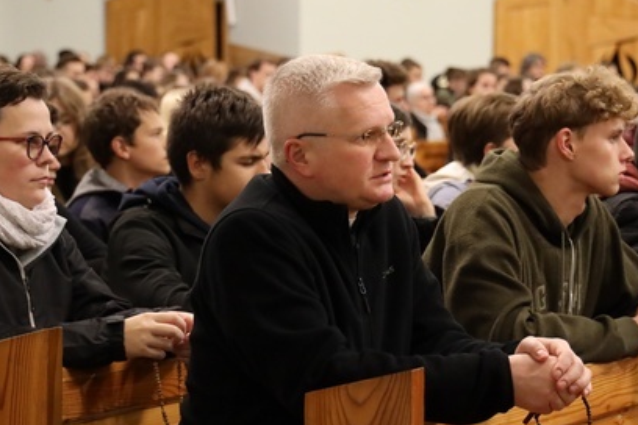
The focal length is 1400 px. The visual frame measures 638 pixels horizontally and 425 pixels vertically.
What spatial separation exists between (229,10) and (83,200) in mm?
14392

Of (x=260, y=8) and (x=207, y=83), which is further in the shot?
(x=260, y=8)

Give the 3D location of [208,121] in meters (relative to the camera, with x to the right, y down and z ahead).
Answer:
(-0.29, -0.24, 3.76)

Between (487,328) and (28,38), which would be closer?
(487,328)

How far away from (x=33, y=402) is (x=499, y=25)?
613 inches

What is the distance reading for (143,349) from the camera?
9.44 ft

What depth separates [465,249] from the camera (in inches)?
126

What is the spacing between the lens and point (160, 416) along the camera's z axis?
3.06 metres

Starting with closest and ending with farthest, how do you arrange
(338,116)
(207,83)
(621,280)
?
(338,116) < (621,280) < (207,83)

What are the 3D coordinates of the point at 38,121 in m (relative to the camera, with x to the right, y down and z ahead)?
(-0.62, -0.20, 3.11)

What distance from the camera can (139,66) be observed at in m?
14.5

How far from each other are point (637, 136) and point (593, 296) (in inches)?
32.1

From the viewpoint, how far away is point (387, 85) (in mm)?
8050

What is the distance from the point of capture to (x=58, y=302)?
3170 millimetres

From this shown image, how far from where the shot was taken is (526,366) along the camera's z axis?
7.78ft

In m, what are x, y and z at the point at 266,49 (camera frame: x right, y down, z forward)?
(-0.68, -2.12, 18.35)

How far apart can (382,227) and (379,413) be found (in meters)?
0.42

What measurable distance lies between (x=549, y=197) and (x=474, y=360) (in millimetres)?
1111

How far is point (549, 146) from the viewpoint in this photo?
3366 millimetres

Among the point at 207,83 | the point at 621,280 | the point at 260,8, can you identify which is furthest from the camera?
the point at 260,8

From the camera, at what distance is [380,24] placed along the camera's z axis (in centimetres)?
1783

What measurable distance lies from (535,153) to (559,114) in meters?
0.11
